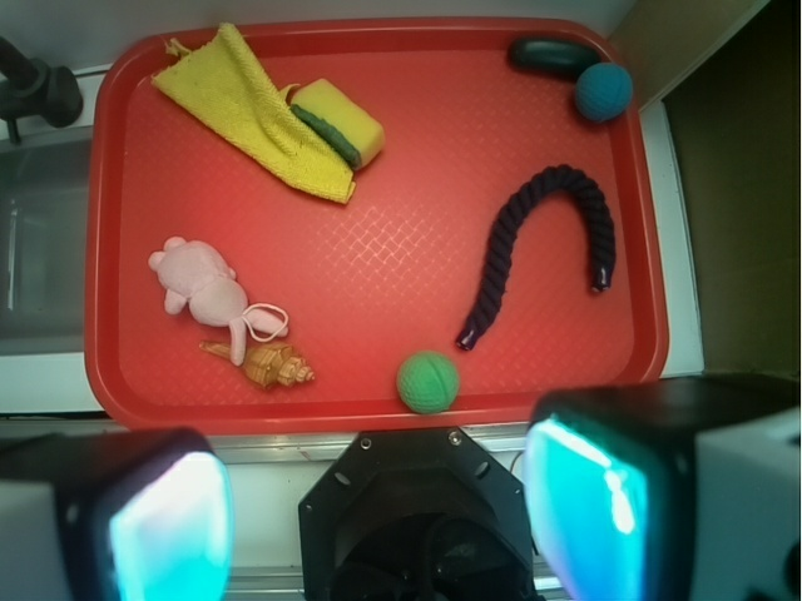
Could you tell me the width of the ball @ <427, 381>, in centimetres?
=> Somewhere near 4.1 centimetres.
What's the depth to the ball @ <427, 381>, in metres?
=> About 0.267 metres from the camera.
